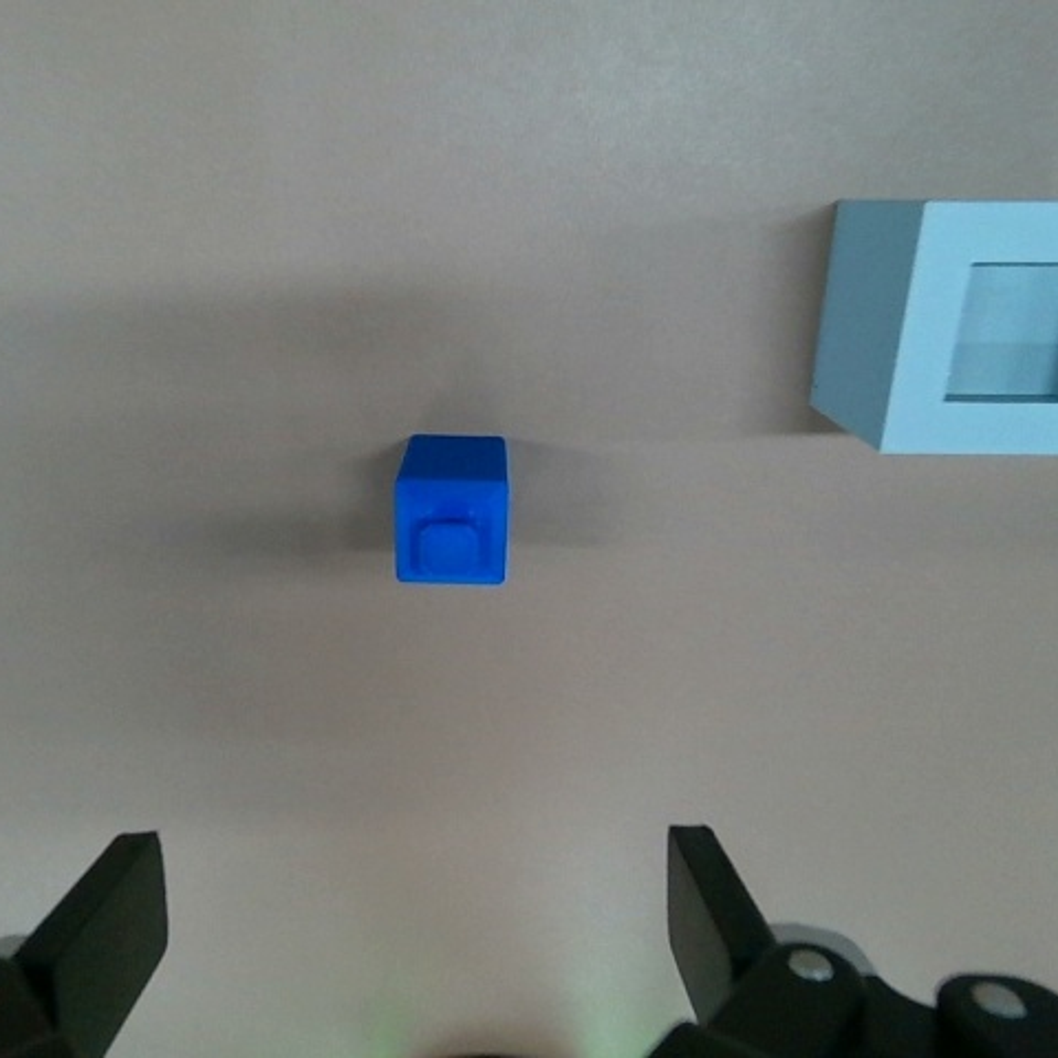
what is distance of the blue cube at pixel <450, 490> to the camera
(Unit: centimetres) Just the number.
34.1
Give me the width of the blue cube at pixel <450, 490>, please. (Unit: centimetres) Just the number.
4.5
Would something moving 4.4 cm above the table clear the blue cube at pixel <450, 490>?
no
